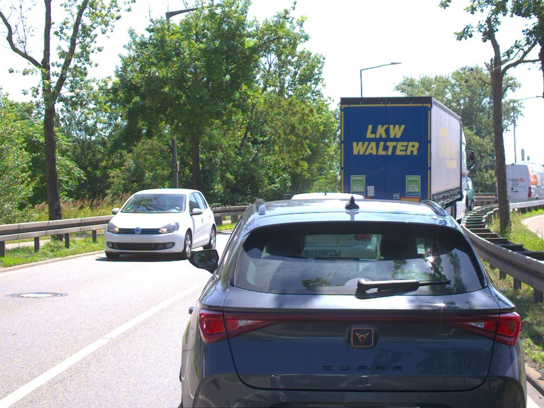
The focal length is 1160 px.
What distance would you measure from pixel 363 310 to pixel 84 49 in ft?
79.7

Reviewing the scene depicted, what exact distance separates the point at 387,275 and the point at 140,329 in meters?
7.54

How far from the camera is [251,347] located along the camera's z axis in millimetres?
5161

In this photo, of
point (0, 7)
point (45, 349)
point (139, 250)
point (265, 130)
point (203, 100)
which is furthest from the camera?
point (265, 130)

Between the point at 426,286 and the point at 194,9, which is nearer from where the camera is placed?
the point at 426,286

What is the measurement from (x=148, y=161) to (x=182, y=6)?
14961mm

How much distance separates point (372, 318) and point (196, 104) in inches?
1382

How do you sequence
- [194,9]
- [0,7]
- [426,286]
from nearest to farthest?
1. [426,286]
2. [0,7]
3. [194,9]

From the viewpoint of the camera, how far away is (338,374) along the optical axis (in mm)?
5003

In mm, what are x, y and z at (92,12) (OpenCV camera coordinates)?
(-4378, -4664, 28447)

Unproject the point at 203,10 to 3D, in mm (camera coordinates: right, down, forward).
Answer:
(-2399, -6765, 40991)

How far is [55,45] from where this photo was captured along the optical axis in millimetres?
28417

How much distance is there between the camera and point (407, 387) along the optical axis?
16.3ft

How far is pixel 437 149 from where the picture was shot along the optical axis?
3191 centimetres

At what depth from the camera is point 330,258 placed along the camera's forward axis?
5244mm

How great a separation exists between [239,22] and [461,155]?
879 centimetres

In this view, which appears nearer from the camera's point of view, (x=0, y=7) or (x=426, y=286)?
(x=426, y=286)

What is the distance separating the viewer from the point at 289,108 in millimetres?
58036

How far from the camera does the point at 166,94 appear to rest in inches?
1493

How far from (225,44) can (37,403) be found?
32.5 m

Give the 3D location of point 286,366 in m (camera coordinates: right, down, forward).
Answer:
(0.06, 0.70, 5.06)

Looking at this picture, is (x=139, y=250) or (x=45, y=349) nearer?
(x=45, y=349)

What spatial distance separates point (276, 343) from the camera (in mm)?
5155
